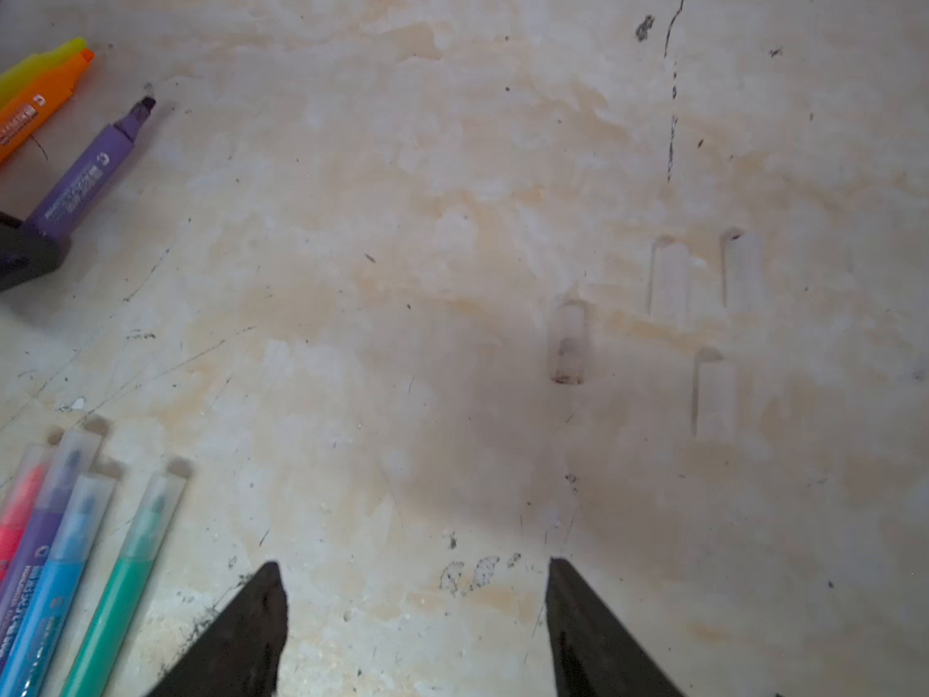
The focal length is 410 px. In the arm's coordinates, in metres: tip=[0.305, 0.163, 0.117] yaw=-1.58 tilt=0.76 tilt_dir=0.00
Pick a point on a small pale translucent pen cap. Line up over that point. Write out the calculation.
Small pale translucent pen cap: at (17, 507)
Going straight down, the gripper lands at: (421, 539)
Error right in the image: about -0.192 m
Error up in the image: about 0.013 m
Image right, in the arm's axes = (cos(yaw), sin(yaw)) = (cos(-1.58), sin(-1.58)) = (-0.009, -1.000)
Image up, in the arm's axes = (-sin(yaw), cos(yaw)) = (1.000, -0.009)
Move = error right * image right + error up * image up = -0.192 * (-0.009, -1.000) + 0.013 * (1.000, -0.009) = (0.015, 0.192) m
Target = tip + move = (0.305, 0.163) + (0.015, 0.192) = (0.320, 0.355) m
Length of the move = sqrt(0.015^2 + 0.192^2) = 0.193 m
Already lined up (within 0.02 m)? 0.193 >= 0.02, so no
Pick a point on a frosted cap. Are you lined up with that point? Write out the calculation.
Frosted cap: at (78, 443)
Going straight down, the gripper lands at: (421, 539)
Error right in the image: about -0.170 m
Error up in the image: about 0.040 m
Image right, in the arm's axes = (cos(yaw), sin(yaw)) = (cos(-1.58), sin(-1.58)) = (-0.009, -1.000)
Image up, in the arm's axes = (-sin(yaw), cos(yaw)) = (1.000, -0.009)
Move = error right * image right + error up * image up = -0.170 * (-0.009, -1.000) + 0.040 * (1.000, -0.009) = (0.042, 0.170) m
Target = tip + move = (0.305, 0.163) + (0.042, 0.170) = (0.347, 0.333) m
Length of the move = sqrt(0.042^2 + 0.170^2) = 0.175 m
Lined up (within 0.02 m)? 0.175 >= 0.02, so no
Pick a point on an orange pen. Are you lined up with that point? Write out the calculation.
Orange pen: at (9, 128)
Going straight down, the gripper lands at: (421, 539)
Error right in the image: about -0.249 m
Error up in the image: about 0.214 m
Image right, in the arm's axes = (cos(yaw), sin(yaw)) = (cos(-1.58), sin(-1.58)) = (-0.009, -1.000)
Image up, in the arm's axes = (-sin(yaw), cos(yaw)) = (1.000, -0.009)
Move = error right * image right + error up * image up = -0.249 * (-0.009, -1.000) + 0.214 * (1.000, -0.009) = (0.216, 0.247) m
Target = tip + move = (0.305, 0.163) + (0.216, 0.247) = (0.521, 0.410) m
Length of the move = sqrt(0.216^2 + 0.247^2) = 0.328 m
Lined up (within 0.02 m)? 0.328 >= 0.02, so no
